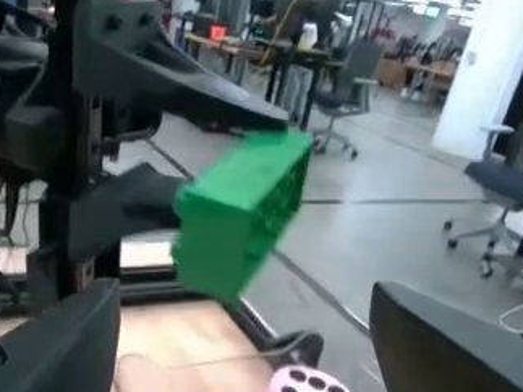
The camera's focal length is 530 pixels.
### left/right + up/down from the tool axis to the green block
0.0cm to the left and 0.8cm up in the end effector's frame.

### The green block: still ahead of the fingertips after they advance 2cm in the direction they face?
Yes

